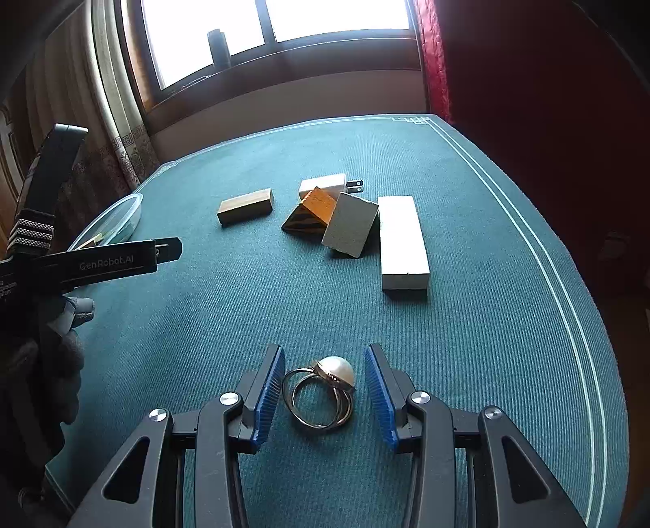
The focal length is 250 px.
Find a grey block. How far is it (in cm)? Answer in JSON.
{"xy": [353, 217], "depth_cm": 17.3}
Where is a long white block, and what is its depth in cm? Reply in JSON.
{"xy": [405, 265], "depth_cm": 14.5}
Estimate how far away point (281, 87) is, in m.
0.593
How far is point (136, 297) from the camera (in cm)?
19.7
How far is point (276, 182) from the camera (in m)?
0.288
